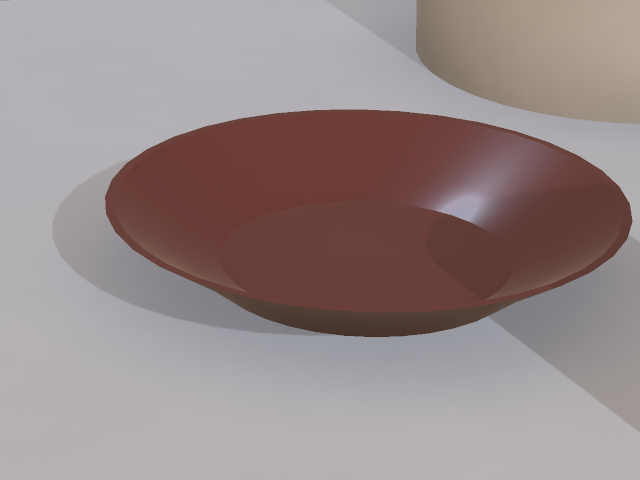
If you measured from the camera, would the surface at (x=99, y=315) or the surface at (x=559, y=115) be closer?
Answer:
Going with the surface at (x=99, y=315).
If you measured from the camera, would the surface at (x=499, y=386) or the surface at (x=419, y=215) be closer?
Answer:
Going with the surface at (x=499, y=386).
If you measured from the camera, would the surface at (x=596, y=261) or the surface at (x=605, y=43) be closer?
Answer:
Going with the surface at (x=596, y=261).
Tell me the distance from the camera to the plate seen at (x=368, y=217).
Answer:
It's roughly 74.7 cm from the lens.
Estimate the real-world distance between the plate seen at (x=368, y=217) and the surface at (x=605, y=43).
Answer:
Roughly 14.2 cm.
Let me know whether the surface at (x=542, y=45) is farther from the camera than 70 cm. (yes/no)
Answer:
Yes
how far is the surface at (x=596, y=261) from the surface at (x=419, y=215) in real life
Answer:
Around 9.5 cm, point to point.
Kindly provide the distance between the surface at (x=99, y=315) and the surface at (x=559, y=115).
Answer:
Roughly 24.2 cm in a straight line.
